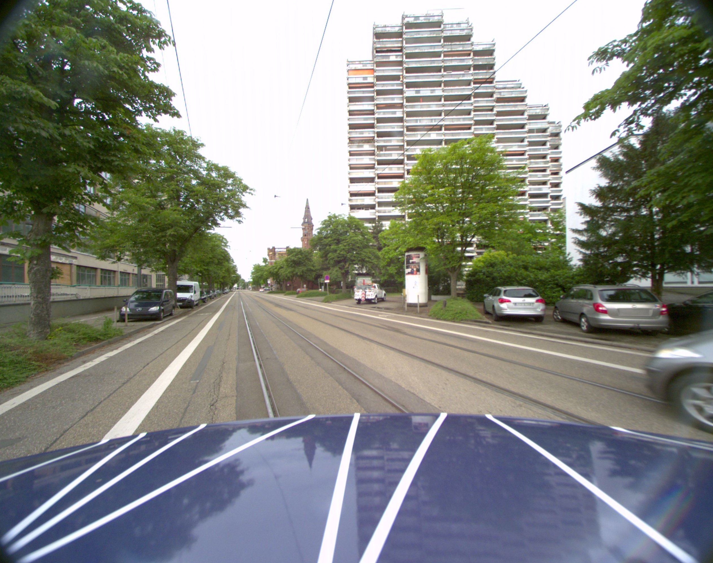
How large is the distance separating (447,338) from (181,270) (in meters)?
30.1

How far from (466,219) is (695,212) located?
8.22 m

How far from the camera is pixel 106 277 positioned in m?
45.2

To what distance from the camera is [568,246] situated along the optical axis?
23562mm

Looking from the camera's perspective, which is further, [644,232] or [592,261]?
[592,261]

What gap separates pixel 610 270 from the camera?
11730 millimetres

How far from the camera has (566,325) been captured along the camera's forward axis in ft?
33.0

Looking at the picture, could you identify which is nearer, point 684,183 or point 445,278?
point 684,183

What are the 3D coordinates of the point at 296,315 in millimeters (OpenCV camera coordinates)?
(-3534, 2023, 15078)

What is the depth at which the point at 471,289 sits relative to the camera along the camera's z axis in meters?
19.5

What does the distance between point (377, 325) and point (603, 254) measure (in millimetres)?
11508

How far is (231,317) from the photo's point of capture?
14644 millimetres

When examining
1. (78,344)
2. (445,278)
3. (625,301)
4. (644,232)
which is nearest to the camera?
(78,344)

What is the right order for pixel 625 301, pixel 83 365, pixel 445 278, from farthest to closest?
pixel 445 278 > pixel 625 301 > pixel 83 365

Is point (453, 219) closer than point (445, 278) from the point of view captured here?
Yes

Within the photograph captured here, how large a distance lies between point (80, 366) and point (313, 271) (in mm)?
50788

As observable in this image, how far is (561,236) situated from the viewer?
4340cm

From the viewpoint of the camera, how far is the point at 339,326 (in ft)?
35.2

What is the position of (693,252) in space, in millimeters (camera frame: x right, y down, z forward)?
(14039, -1219, 10623)

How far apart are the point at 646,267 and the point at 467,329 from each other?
31.2 ft

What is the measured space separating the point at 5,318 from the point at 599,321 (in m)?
21.4

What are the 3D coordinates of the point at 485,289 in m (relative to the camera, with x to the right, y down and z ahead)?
(9.21, 0.54, 18.25)

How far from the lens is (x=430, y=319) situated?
42.1 feet
